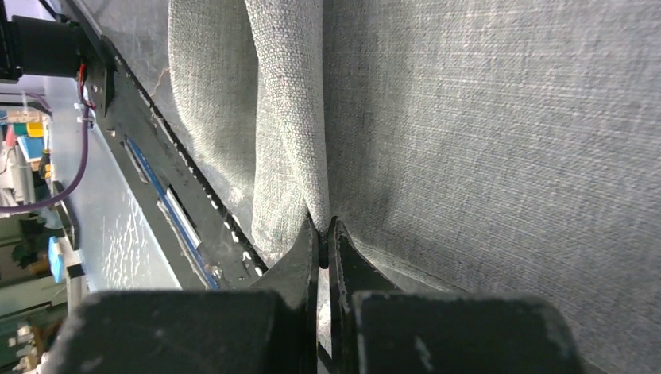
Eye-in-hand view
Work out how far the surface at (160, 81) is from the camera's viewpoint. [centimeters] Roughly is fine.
The depth is 29 cm.

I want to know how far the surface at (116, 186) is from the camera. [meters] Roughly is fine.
Estimated at 0.43 m.

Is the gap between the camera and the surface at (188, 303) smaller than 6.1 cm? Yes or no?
Yes.

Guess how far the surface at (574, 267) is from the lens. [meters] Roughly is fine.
0.10 m, roughly.

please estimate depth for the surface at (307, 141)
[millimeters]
Around 125 mm.

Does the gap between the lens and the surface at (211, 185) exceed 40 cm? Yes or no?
No.

